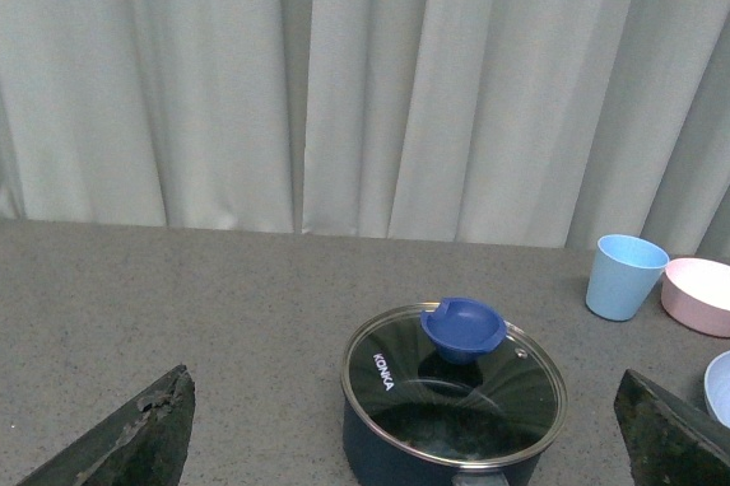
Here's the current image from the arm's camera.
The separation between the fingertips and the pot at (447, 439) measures 0.247 meters.
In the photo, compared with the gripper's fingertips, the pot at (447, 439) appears lower.
